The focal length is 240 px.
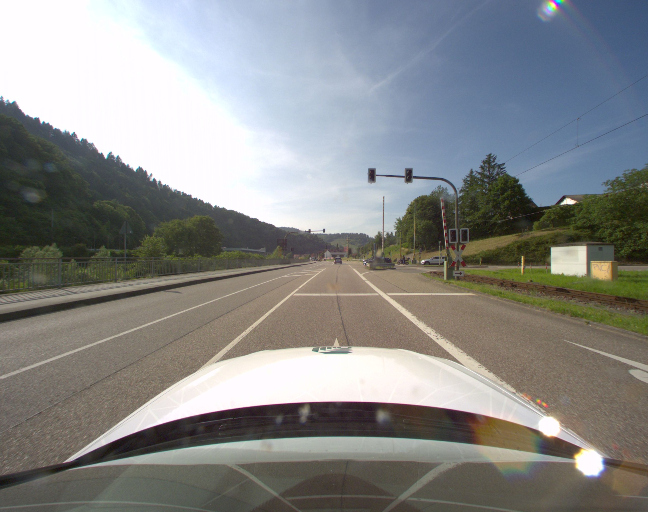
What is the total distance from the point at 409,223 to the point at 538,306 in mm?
69736

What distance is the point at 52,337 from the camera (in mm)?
4631

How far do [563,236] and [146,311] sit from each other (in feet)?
185

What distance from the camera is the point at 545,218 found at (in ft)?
151

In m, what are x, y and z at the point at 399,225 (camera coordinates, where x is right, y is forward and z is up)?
(23.32, 79.21, 9.46)

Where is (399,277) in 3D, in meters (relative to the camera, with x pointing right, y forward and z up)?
(4.96, 16.95, -1.61)

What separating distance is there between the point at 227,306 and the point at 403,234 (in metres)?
76.1

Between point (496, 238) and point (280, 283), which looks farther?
point (496, 238)

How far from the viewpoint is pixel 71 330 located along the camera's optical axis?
5.12 metres

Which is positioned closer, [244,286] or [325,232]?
[244,286]

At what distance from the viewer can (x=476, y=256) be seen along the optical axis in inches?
1749

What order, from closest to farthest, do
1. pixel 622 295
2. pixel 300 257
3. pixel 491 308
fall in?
pixel 491 308 < pixel 622 295 < pixel 300 257

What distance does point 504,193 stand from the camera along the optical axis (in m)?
56.2

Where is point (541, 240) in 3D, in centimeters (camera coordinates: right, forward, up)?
(3689, 4195, 245)

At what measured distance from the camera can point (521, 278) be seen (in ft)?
55.8

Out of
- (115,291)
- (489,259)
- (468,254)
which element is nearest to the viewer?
(115,291)

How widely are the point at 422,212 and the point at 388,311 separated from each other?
68235 millimetres

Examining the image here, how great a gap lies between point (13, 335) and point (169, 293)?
17.6ft

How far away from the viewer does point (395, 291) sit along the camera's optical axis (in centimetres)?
1038

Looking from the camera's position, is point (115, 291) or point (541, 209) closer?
point (115, 291)

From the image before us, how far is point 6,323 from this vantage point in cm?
564

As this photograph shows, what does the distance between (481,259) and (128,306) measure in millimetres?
49040

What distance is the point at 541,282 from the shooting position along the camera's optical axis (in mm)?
13766
